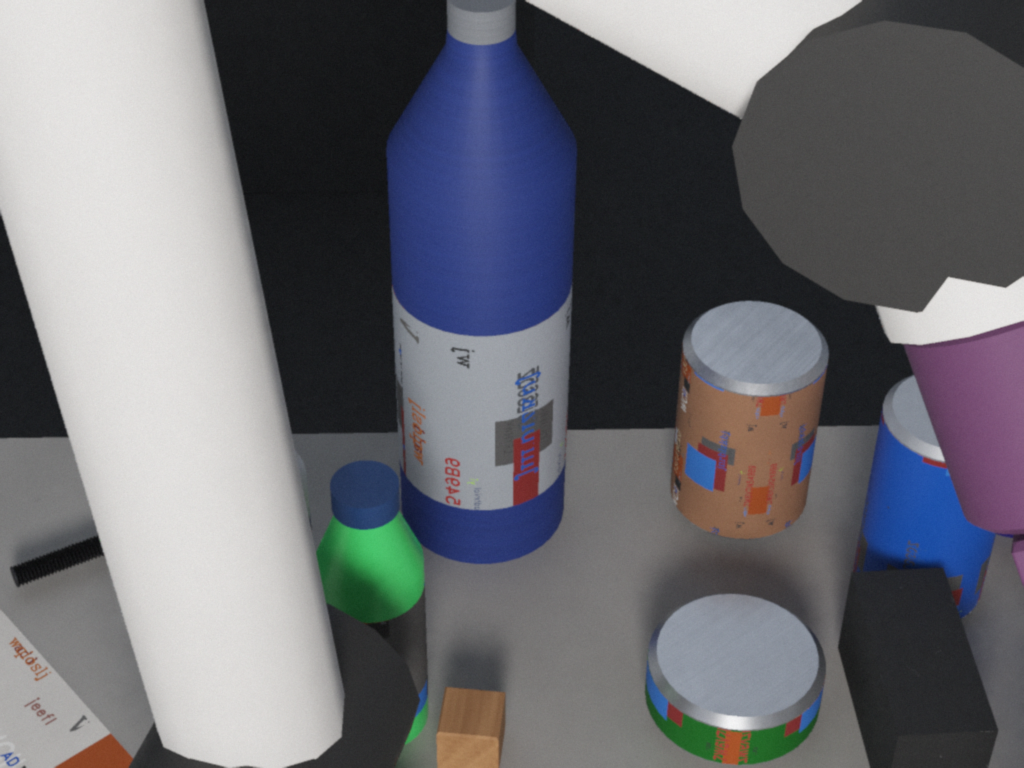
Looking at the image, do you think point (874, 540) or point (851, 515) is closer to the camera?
point (874, 540)

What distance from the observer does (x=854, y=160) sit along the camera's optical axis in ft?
1.733

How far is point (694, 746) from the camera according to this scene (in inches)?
35.05

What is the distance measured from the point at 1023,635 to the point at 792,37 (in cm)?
53.0

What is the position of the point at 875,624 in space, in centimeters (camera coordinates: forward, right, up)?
(89.1, 17.1, -11.3)

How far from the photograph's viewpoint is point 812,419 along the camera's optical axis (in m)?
0.966

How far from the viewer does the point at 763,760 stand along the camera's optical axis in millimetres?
890

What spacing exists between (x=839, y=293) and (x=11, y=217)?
0.808 ft

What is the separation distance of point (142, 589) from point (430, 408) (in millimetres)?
301

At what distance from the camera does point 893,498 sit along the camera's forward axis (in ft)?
3.005

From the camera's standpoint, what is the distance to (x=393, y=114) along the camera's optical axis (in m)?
2.481

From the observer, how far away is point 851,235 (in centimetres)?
54.4

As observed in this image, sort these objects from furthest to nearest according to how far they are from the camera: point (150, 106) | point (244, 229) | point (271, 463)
point (271, 463)
point (244, 229)
point (150, 106)

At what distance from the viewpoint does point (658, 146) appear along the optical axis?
2.655 meters

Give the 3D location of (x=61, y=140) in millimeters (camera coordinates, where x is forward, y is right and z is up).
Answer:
(530, -126, 68)

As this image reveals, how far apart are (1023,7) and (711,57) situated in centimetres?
8.6

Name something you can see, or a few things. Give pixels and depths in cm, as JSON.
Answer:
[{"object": "can", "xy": [747, 419], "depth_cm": 94.7}, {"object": "bottle", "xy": [482, 294], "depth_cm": 87.5}]

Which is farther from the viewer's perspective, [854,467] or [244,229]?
[854,467]
